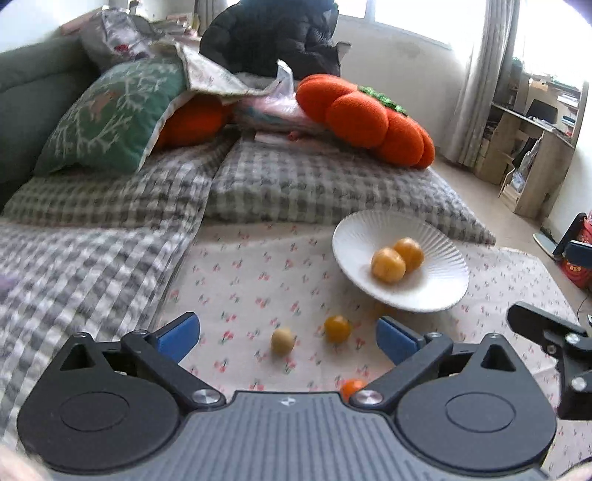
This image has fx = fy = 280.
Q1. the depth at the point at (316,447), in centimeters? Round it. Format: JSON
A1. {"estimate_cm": 5}

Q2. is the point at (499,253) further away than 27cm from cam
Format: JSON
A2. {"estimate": true}

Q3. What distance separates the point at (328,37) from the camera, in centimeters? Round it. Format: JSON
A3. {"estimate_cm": 101}

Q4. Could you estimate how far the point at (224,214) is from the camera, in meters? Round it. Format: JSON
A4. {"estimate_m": 0.44}

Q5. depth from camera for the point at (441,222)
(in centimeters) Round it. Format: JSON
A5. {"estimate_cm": 47}

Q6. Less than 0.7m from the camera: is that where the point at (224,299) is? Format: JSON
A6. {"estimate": true}

